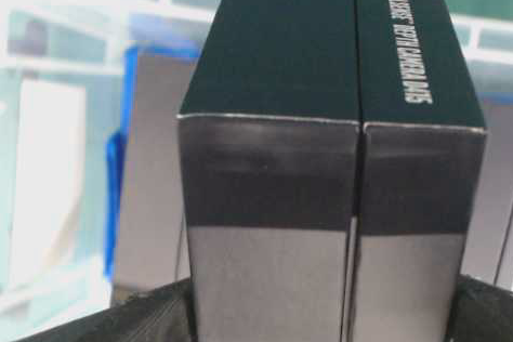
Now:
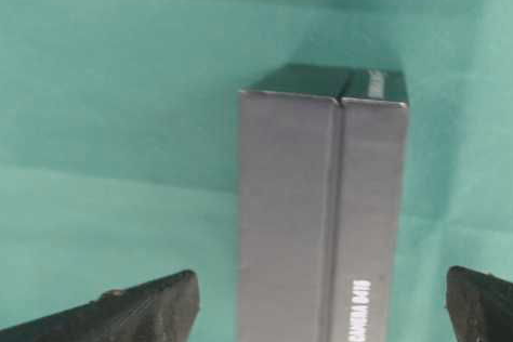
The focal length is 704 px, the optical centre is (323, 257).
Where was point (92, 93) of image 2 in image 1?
out of view
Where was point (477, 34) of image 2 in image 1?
out of view
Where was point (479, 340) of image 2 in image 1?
on the gripper
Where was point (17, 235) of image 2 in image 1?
out of view
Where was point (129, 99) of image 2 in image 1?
out of view
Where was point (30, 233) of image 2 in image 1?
out of view
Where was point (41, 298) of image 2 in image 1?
out of view
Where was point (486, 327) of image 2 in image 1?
on the gripper
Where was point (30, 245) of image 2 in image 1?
out of view
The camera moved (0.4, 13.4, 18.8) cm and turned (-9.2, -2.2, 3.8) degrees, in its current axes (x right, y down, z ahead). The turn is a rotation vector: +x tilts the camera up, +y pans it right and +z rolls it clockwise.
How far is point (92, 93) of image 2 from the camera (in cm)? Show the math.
Same point in image 1: out of view, so can't triangulate
Depth ≈ 31.9 cm
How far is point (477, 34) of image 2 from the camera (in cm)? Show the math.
Same point in image 1: out of view, so can't triangulate
Depth ≈ 29.0 cm
